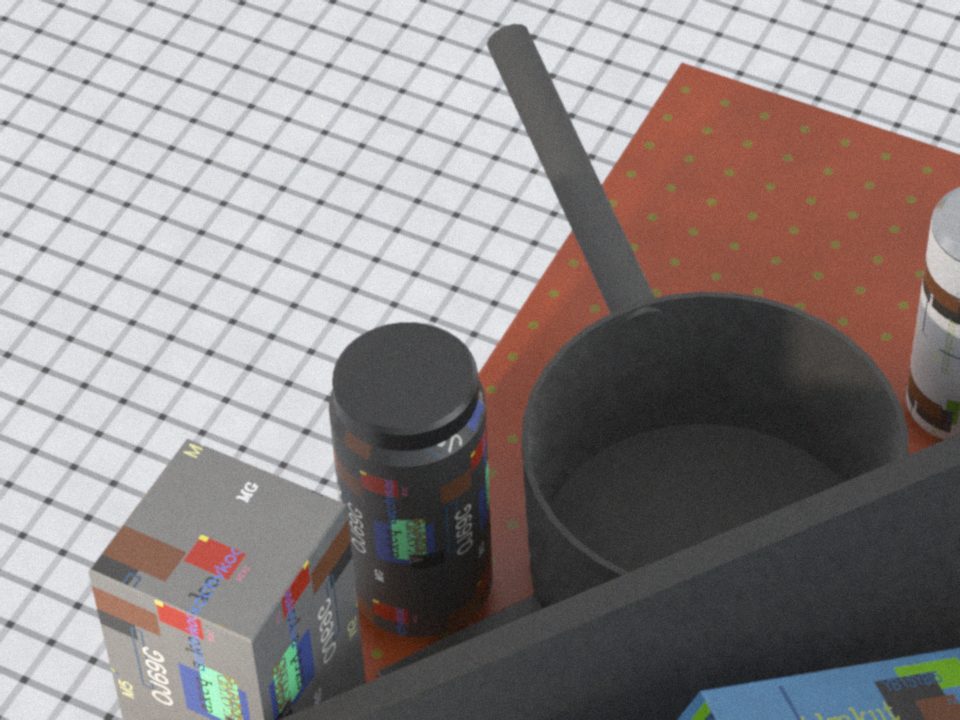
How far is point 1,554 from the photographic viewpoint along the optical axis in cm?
222.4

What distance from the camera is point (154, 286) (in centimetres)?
240.2

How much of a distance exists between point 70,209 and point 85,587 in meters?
0.412

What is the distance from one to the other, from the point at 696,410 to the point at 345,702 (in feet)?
1.113

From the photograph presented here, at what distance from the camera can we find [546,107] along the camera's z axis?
1.323 meters

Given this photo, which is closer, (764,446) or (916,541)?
(916,541)

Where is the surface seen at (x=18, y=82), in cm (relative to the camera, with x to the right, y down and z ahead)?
(-42.7, -25.7, 256.7)

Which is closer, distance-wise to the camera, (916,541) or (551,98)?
(916,541)

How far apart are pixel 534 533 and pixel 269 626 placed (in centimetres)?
23.7

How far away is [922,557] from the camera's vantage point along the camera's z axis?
1155 mm

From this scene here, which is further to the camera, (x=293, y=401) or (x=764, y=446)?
(x=293, y=401)

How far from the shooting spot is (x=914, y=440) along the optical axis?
1.336 metres

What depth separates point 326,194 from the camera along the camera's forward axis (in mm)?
2466

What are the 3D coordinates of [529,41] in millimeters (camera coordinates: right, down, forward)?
(24, -154, 1344)

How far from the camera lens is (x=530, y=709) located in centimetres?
109.8

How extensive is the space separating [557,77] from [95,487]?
1.977ft

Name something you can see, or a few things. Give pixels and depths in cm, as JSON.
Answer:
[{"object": "jar", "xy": [413, 477], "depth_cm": 117.2}]

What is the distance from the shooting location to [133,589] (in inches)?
40.32
